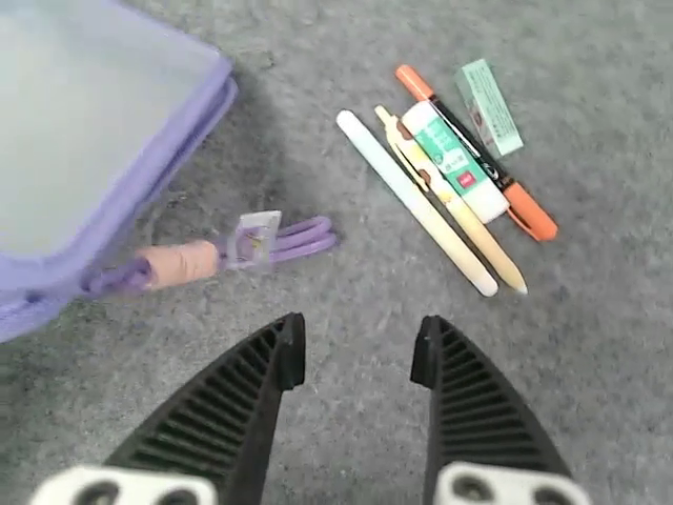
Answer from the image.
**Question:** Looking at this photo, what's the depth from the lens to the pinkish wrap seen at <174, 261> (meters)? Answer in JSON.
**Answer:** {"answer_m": 0.241}

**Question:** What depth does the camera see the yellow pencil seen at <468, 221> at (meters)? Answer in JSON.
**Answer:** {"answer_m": 0.286}

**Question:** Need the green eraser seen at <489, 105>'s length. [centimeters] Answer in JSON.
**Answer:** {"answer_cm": 6.0}

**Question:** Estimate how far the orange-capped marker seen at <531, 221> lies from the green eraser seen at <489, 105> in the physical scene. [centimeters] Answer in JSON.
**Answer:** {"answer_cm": 7.4}

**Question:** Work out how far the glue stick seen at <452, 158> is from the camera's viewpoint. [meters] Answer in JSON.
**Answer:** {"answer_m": 0.282}

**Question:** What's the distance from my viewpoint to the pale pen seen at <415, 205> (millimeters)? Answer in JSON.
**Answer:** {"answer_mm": 287}

